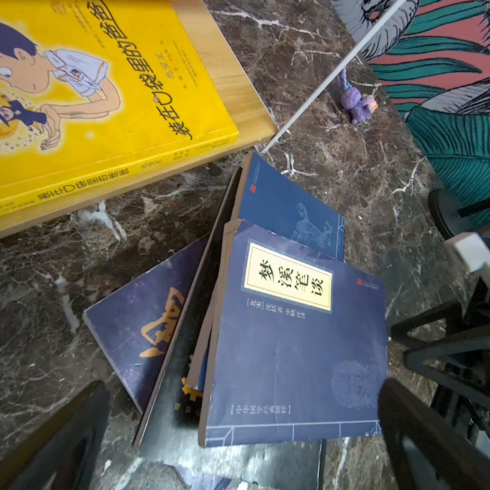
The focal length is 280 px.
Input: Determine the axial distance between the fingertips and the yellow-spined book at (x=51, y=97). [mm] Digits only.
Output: 143
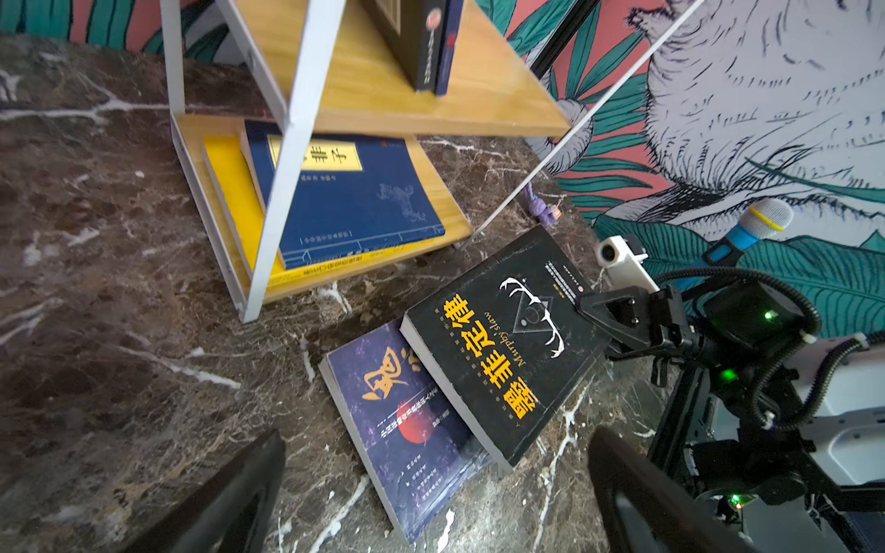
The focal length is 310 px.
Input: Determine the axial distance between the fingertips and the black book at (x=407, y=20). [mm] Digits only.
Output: 138
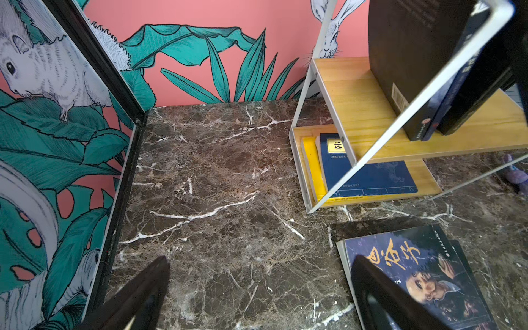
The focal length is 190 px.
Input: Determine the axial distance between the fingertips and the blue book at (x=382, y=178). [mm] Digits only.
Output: 262
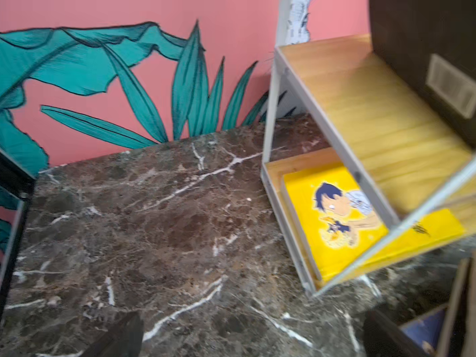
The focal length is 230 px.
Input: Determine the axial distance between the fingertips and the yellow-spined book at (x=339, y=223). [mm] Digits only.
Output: 189
